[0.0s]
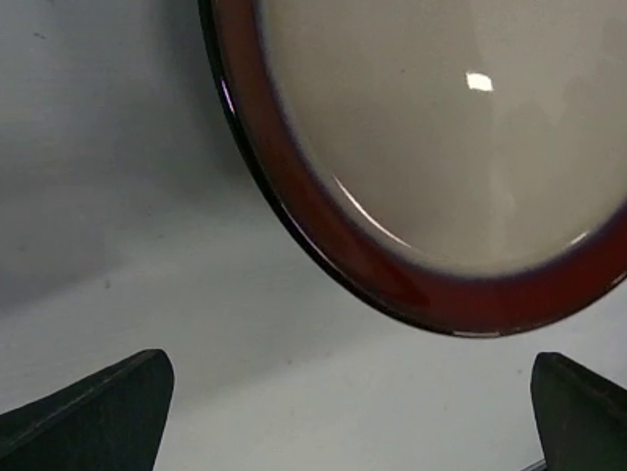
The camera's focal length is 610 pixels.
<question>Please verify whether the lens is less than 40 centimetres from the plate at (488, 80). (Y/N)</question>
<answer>Y</answer>
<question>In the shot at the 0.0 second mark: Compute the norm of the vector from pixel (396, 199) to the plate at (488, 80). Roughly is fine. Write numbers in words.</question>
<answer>Five centimetres</answer>
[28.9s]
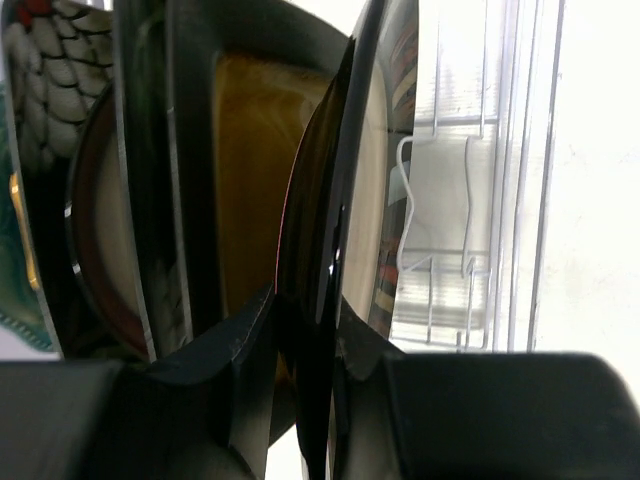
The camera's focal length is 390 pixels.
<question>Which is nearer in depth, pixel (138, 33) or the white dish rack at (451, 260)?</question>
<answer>Pixel (138, 33)</answer>
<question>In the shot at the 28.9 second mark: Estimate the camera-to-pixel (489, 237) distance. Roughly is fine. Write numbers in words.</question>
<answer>Thirty centimetres</answer>
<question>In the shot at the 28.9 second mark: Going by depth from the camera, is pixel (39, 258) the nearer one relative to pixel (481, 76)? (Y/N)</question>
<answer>Y</answer>
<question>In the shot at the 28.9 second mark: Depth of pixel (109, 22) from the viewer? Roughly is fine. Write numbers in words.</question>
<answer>Eighteen centimetres</answer>
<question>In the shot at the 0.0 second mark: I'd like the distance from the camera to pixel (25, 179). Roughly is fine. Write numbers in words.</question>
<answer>Fifteen centimetres</answer>
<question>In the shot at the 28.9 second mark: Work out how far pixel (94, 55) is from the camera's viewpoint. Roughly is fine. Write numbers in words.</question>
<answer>Eighteen centimetres</answer>
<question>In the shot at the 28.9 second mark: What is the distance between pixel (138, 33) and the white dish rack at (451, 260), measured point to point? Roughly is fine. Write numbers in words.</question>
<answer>Twenty-six centimetres</answer>
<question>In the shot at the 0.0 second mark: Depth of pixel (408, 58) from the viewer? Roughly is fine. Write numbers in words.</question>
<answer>Eighteen centimetres</answer>
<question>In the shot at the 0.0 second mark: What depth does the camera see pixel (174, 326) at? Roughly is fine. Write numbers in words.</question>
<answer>Nineteen centimetres</answer>
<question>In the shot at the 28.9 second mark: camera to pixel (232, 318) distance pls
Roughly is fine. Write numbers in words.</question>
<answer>Eleven centimetres</answer>
